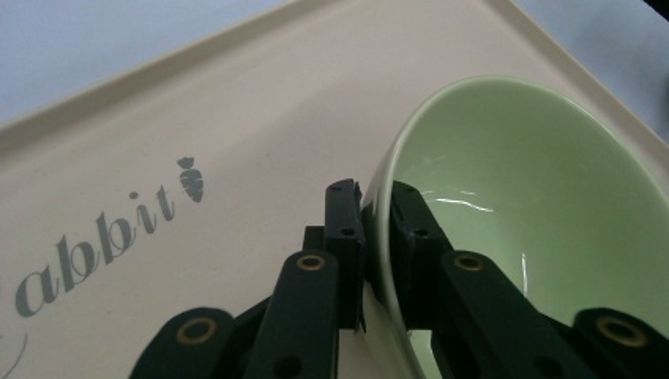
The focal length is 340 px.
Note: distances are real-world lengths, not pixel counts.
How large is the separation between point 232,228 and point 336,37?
0.408ft

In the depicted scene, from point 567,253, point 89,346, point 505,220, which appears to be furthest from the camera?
point 505,220

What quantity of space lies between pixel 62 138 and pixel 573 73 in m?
0.309

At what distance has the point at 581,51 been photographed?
0.277 meters

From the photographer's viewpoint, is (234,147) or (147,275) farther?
(234,147)

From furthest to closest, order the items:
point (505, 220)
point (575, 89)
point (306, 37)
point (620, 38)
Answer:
1. point (620, 38)
2. point (575, 89)
3. point (306, 37)
4. point (505, 220)

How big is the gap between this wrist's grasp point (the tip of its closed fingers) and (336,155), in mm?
57

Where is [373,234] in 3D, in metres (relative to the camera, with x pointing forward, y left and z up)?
(0.086, -0.010, -0.011)

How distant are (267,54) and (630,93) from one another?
291 millimetres

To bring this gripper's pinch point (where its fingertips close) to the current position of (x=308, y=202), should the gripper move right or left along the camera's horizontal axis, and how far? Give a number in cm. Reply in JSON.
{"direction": "left", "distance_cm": 2.1}

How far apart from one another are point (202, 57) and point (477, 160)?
5.12 inches

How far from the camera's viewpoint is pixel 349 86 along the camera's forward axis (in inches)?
7.24

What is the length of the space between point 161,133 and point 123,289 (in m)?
0.063

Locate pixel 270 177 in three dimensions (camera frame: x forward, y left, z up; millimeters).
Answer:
(150, 28, 5)

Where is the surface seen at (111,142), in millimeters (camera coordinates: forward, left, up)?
(134, 88, 18)

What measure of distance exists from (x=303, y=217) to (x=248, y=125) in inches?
1.93

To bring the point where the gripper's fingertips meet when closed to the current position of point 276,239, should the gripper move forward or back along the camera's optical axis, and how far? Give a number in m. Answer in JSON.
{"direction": "forward", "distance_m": 0.027}

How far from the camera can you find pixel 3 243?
0.111m

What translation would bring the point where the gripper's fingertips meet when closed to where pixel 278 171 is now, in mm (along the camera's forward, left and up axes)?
(39, 35, 16)

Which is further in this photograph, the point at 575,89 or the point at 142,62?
the point at 575,89

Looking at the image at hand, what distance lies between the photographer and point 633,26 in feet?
1.058

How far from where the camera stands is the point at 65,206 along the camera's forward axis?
0.396ft

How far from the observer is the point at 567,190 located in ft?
0.426

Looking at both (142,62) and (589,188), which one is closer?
(589,188)

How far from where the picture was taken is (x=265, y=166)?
0.151m

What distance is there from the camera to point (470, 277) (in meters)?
0.066

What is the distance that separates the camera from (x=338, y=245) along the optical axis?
0.254 feet
